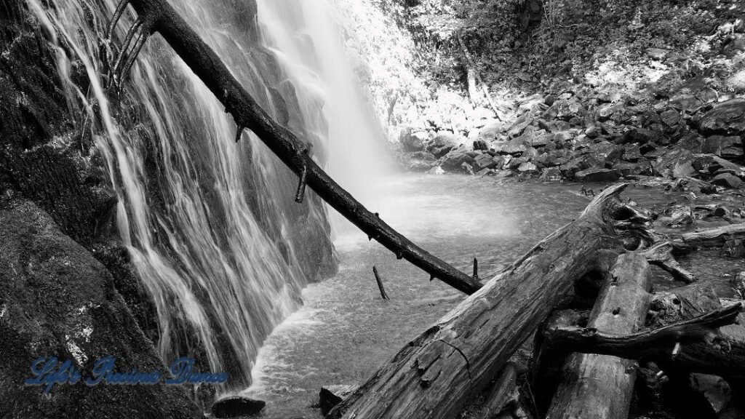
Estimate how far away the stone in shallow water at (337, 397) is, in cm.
397.7
